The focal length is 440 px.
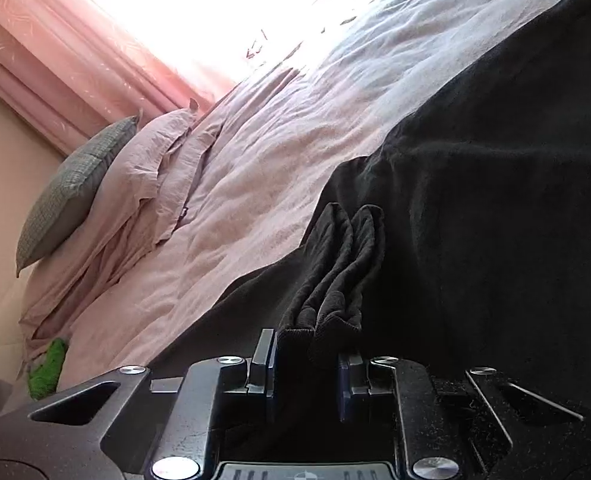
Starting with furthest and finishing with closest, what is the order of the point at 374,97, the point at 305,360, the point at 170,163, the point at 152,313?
the point at 170,163
the point at 152,313
the point at 374,97
the point at 305,360

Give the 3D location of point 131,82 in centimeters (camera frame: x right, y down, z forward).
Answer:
(-81.1, -77.2, 196.2)

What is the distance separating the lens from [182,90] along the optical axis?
6.538ft

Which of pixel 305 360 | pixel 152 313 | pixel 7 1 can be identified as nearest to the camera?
pixel 305 360

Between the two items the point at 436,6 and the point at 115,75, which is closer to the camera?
the point at 436,6

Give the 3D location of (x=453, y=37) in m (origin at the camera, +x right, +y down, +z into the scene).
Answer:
(0.159, -0.203, 0.388)

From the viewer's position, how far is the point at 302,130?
1.857ft

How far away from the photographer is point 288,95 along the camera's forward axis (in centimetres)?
82.2

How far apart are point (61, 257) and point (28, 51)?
1.539 m

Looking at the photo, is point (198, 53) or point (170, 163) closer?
point (170, 163)

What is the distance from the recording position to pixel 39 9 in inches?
69.19

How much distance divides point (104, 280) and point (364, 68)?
0.752 m

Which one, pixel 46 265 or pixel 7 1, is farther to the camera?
pixel 7 1

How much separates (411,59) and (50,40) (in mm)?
2110

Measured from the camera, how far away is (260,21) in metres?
2.363

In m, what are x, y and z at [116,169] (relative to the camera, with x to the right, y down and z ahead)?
(-0.400, -0.157, 0.920)

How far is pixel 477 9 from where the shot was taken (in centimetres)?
39.4

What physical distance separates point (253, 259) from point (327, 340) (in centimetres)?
29.2

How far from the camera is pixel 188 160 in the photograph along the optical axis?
1017mm

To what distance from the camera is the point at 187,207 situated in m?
0.881

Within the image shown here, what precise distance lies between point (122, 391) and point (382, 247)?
101mm

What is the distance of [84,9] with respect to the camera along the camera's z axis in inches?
70.16

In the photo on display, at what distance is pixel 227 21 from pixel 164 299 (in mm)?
2217
